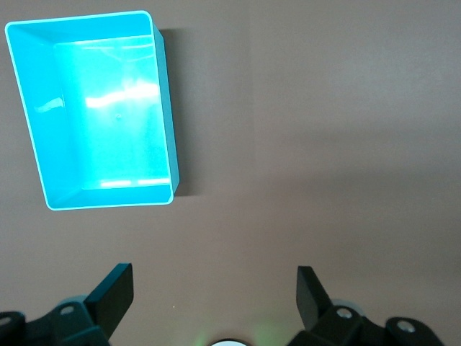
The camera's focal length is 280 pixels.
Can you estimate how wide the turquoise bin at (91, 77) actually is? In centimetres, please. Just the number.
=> 24.9
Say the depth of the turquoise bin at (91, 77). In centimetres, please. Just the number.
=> 55.5
